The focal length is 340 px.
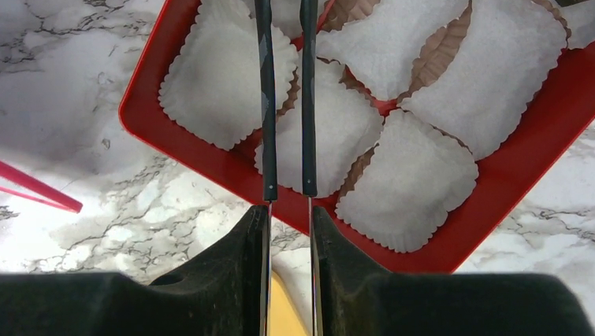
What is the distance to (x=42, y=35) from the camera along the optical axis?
22.4cm

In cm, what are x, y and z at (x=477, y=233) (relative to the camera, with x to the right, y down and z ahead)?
(9.8, 3.6, 18.4)

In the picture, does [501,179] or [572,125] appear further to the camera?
[501,179]

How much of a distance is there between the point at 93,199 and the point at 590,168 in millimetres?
357

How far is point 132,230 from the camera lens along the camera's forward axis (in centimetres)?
26.8

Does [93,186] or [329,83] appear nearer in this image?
[329,83]

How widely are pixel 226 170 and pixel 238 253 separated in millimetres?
113

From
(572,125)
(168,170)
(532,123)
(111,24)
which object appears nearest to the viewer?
(572,125)

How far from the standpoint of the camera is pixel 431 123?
0.22 metres

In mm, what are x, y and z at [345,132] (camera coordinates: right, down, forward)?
(31, -23, 222)

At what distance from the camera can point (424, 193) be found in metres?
0.23

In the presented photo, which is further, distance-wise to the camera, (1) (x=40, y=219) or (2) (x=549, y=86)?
(1) (x=40, y=219)

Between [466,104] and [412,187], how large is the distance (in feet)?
0.21

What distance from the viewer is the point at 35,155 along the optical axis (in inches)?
9.95

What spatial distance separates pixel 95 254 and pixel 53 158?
0.08 metres

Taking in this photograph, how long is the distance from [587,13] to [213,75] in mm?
218

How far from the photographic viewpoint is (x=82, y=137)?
0.24 meters

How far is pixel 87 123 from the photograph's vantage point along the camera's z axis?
9.52 inches

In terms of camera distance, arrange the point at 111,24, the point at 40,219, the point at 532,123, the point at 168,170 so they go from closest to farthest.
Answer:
the point at 532,123, the point at 111,24, the point at 168,170, the point at 40,219

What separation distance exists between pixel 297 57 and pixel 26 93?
0.632 feet

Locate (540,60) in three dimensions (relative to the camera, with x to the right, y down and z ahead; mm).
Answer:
(141, -62, 194)

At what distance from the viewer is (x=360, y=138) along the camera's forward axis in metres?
0.22

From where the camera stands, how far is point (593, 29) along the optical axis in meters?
0.18
